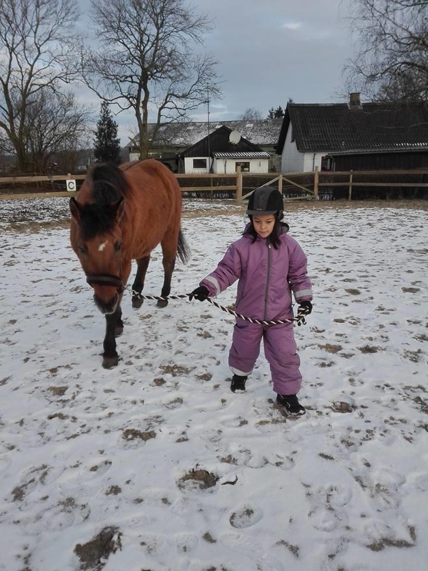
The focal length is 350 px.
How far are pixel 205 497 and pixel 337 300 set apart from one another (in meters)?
3.22

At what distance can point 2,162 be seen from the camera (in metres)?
27.9

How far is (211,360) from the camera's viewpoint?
3.21 meters

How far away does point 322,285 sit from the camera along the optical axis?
505cm

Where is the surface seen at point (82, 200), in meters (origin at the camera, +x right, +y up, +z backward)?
(-1.04, 0.67, -2.79)

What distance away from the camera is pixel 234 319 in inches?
161

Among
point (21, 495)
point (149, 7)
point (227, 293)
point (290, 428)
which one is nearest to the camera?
point (21, 495)

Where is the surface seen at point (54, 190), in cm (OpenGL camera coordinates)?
(-782, 466, -1727)

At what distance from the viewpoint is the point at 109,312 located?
2553mm

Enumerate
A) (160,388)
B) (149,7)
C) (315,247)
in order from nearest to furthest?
(160,388)
(315,247)
(149,7)

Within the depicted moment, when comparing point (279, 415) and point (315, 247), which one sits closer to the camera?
point (279, 415)

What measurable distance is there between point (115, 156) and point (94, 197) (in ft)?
125

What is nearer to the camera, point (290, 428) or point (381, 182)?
point (290, 428)

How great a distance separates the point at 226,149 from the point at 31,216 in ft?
90.5

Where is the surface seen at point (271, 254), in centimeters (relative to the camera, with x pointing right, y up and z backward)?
(39, 21, -239)

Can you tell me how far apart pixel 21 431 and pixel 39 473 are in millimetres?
459

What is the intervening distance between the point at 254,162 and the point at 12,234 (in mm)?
29819

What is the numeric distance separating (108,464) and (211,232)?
303 inches

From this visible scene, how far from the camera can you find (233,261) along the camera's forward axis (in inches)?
96.0

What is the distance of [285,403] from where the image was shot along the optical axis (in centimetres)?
253

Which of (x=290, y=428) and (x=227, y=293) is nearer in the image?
(x=290, y=428)

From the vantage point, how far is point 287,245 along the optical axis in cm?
243

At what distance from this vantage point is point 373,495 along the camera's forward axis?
1838 millimetres
